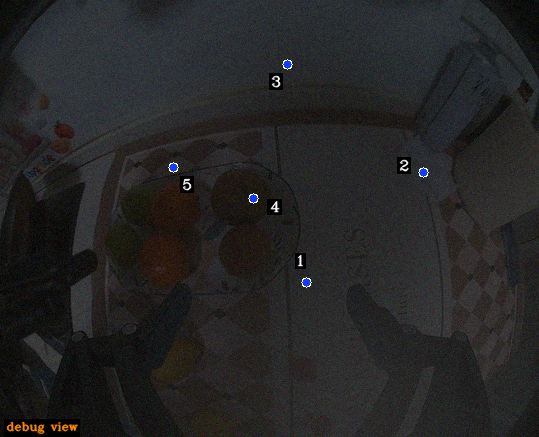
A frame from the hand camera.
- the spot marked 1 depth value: 234 mm
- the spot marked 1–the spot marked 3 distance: 296 mm
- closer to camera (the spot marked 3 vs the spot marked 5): the spot marked 3
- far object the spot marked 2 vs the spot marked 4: the spot marked 2
